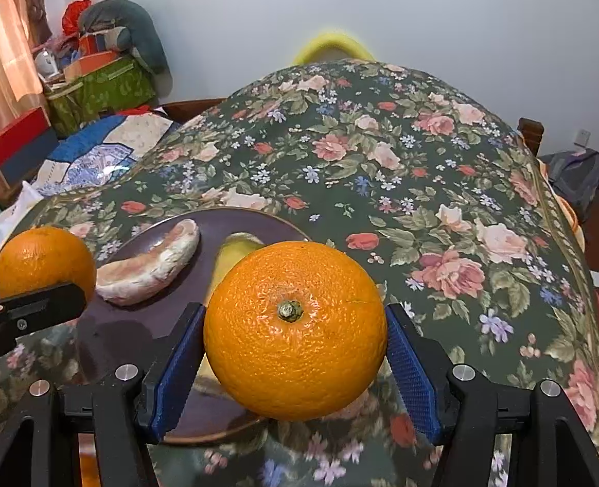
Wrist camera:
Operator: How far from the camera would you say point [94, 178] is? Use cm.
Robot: Approximately 75.3 centimeters.
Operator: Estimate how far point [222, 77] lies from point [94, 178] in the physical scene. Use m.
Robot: Approximately 0.924 meters.
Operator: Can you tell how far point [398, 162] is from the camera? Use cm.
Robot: Approximately 35.3 centimeters.
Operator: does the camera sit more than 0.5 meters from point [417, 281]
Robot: No.
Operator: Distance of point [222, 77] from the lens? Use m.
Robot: Approximately 1.392 meters.
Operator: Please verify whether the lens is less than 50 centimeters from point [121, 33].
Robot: No.
